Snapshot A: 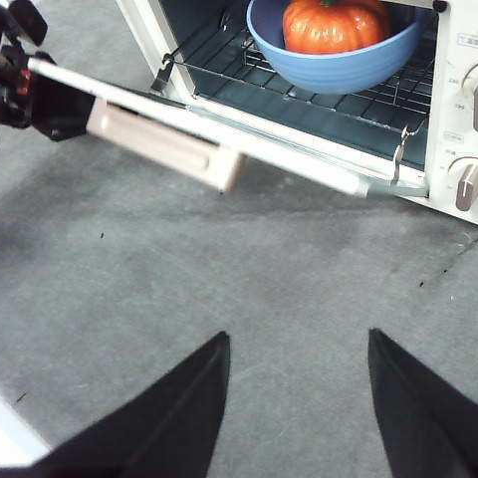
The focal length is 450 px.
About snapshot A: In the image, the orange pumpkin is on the right.
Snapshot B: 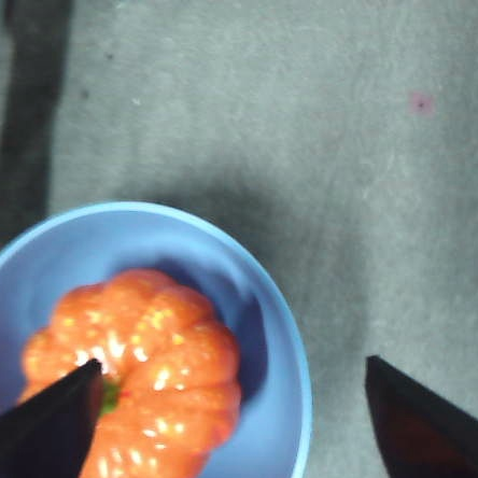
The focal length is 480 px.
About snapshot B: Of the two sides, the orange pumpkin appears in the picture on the left.
